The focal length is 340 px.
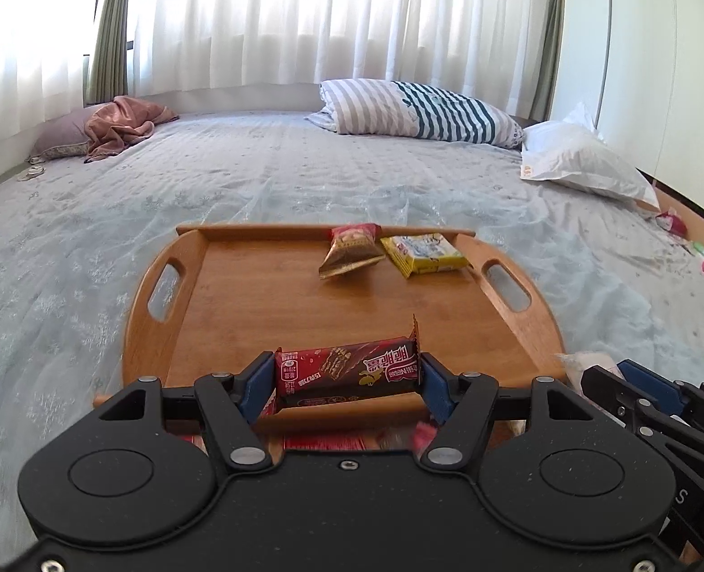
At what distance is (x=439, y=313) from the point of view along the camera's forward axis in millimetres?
307

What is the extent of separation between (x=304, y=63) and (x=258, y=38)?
0.263m

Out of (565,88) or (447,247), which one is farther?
(565,88)

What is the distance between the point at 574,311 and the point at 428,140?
1.012 m

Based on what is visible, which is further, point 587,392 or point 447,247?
point 447,247

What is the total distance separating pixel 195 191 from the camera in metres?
0.458

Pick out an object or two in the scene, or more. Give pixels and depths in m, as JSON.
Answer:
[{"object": "red wafer bar", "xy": [346, 369], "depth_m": 0.136}]

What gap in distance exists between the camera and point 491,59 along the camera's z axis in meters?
1.400

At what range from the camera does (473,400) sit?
85 millimetres

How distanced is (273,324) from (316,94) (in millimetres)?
1517

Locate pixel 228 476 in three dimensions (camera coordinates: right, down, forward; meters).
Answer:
(-0.024, 0.037, 0.054)

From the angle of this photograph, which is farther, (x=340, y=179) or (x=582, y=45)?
(x=582, y=45)

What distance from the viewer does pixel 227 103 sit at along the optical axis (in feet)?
4.568

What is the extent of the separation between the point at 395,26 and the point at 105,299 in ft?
5.485

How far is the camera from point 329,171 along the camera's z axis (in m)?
0.666

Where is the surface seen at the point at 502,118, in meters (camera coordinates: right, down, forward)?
(0.667, -0.732, 1.245)

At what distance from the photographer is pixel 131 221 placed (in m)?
0.382

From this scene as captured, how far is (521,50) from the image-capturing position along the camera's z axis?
4.470ft
